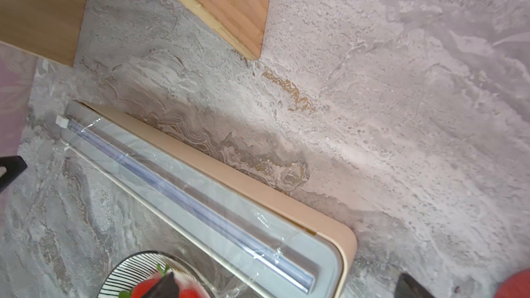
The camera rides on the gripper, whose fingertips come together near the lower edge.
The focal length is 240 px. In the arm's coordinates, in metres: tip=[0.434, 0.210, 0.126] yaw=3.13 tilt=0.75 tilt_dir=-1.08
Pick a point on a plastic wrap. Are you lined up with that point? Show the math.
Plastic wrap: at (267, 253)
Spot straight below the gripper: (319, 259)
Offset right in the picture ≈ -0.035 m
Offset up in the picture ≈ 0.001 m
Picture right, in the arm's axes = (cos(yaw), sin(yaw)) = (cos(3.13), sin(3.13)) = (-1.000, 0.012)
Picture up, in the arm's axes = (-sin(yaw), cos(yaw)) = (-0.012, -1.000)
Move = offset right * picture right + offset up * picture up = -0.035 * (-1.000, 0.012) + 0.001 * (-0.012, -1.000) = (0.035, -0.001) m
New position = tip + move = (0.434, 0.210) + (0.035, -0.001) = (0.469, 0.209) m
Length of the move = sqrt(0.035^2 + (-0.001)^2) = 0.035 m
Lined up (within 0.02 m)? 0.035 >= 0.02, so no
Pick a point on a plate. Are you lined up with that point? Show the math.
Plate: at (136, 266)
Spot straight below the gripper: (319, 259)
Offset right in the picture ≈ -0.208 m
Offset up in the picture ≈ -0.033 m
Picture right, in the arm's axes = (cos(yaw), sin(yaw)) = (cos(3.13), sin(3.13)) = (-1.000, 0.012)
Picture up, in the arm's axes = (-sin(yaw), cos(yaw)) = (-0.012, -1.000)
Move = offset right * picture right + offset up * picture up = -0.208 * (-1.000, 0.012) + (-0.033) * (-0.012, -1.000) = (0.208, 0.031) m
New position = tip + move = (0.434, 0.210) + (0.208, 0.031) = (0.642, 0.241) m
Length of the move = sqrt(0.208^2 + 0.031^2) = 0.210 m
Lined up (within 0.02 m)? 0.210 >= 0.02, so no
